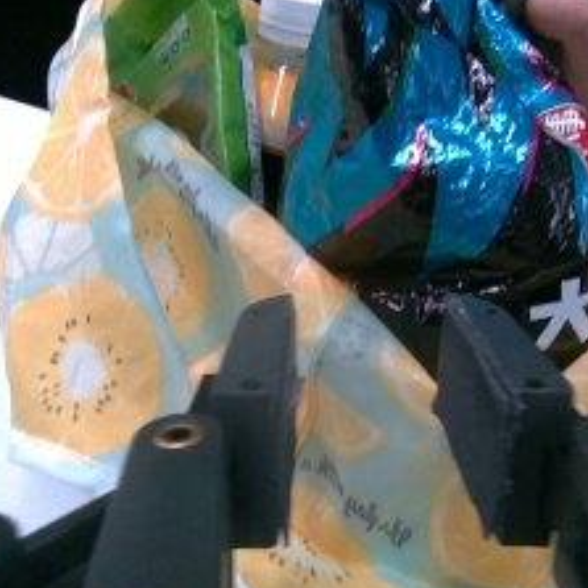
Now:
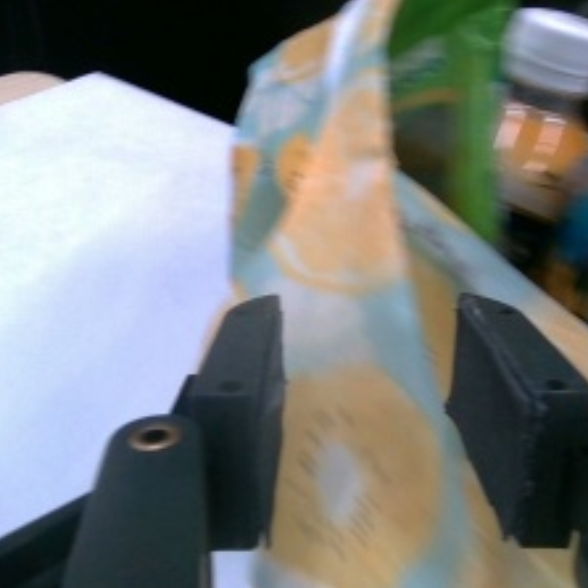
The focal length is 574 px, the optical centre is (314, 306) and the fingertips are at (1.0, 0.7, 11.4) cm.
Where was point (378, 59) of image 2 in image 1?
[100, 25]
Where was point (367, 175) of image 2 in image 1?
[95, 123]
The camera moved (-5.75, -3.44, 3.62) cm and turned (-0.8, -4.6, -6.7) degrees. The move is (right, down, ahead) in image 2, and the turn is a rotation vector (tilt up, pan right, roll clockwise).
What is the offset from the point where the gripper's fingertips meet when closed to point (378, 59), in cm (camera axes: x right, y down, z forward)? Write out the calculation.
Same point in image 1: (100, 25)
Lens distortion: small
Without the rotation = (100, 25) rotated by (0.8, 4.6, 6.7) degrees = (183, 2)
Disparity in x = 183 - 378 = -195 px
Pixels from centre = 183 - 314 = -131 px
Depth = (focal length · move right - pixels from centre · move ahead) / disparity = (574 · (-5.75) - (-131) · 3.62) / (-195) = (-3300.5 - (-474.22)) / (-195) = -2826.28 / (-195) = 14.5 cm
Right of the camera = (x - centre x) · depth / focal length = (378 - 314) · 14.5 / 574 = 1.6 cm
Down from the camera = (y - centre y) · depth / focal length = (59 - 306) · 14.5 / 574 = -6.2 cm
From the fingertips = (right, down, depth) - fingertips = (1.6, -6.2, 14.5) - (1.0, 0.7, 11.4) = (0.6, -6.9, 3.1) cm
Between the fingers? no
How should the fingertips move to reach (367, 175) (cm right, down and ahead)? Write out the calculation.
Same point in image 1: (95, 123)
Lens distortion: small
Without the rotation = (95, 123) rotated by (0.8, 4.6, 6.7) degrees = (168, 98)
Disparity in x = 168 - 367 = -199 px
Pixels from centre = 168 - 314 = -146 px
Depth = (focal length · move right - pixels from centre · move ahead) / disparity = (574 · (-5.75) - (-146) · 3.62) / (-199) = (-3300.5 - (-528.52)) / (-199) = -2771.98 / (-199) = 13.9 cm
Right of the camera = (x - centre x) · depth / focal length = (367 - 314) · 13.9 / 574 = 1.3 cm
Down from the camera = (y - centre y) · depth / focal length = (175 - 306) · 13.9 / 574 = -3.2 cm
From the fingertips = (right, down, depth) - fingertips = (1.3, -3.2, 13.9) - (1.0, 0.7, 11.4) = (0.3, -3.9, 2.5) cm
Between the fingers? no
